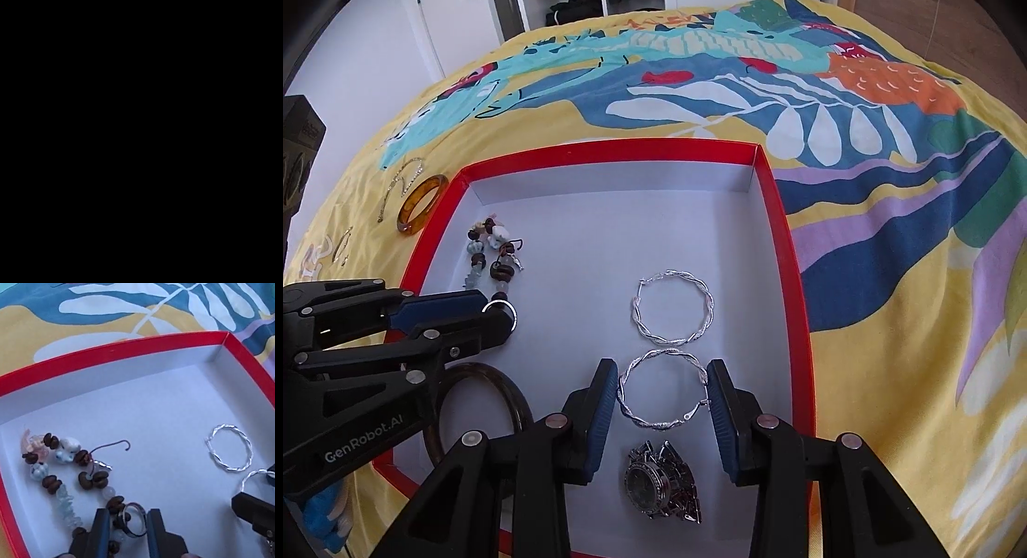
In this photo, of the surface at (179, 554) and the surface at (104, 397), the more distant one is the surface at (104, 397).
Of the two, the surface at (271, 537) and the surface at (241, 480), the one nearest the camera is the surface at (271, 537).
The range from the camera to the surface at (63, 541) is 111 mm.
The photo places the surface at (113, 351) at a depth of 152 mm.
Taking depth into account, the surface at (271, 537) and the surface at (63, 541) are 117 mm apart.
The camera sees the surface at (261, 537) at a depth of 134 mm.
